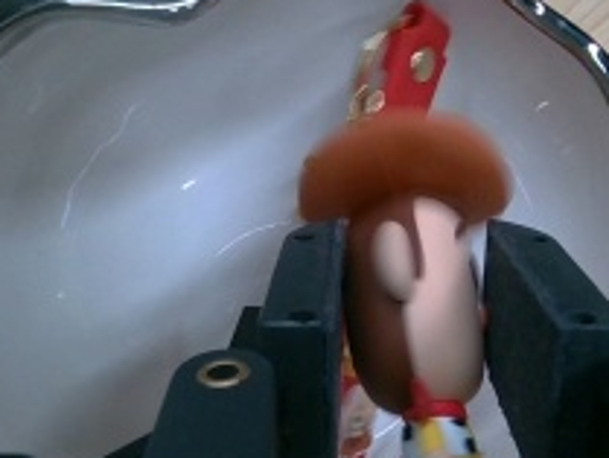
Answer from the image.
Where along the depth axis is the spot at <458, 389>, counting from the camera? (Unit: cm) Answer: It's about 9.7 centimetres away.
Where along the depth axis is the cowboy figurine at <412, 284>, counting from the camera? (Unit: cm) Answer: It's about 10.4 centimetres away.
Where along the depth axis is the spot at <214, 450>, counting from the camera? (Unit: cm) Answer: It's about 6.1 centimetres away.
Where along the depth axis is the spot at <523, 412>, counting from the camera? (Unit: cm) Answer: It's about 8.6 centimetres away.
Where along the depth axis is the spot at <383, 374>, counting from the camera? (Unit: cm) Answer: It's about 10.1 centimetres away.
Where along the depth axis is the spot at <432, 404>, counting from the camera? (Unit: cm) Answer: It's about 9.4 centimetres away.
